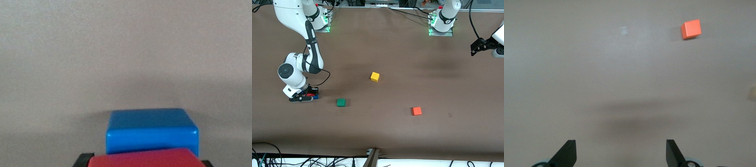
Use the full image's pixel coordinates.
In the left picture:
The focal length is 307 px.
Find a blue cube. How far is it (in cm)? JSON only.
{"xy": [152, 130], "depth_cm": 16.3}
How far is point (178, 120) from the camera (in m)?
0.181
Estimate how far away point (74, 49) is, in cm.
20.1
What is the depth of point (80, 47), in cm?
20.1
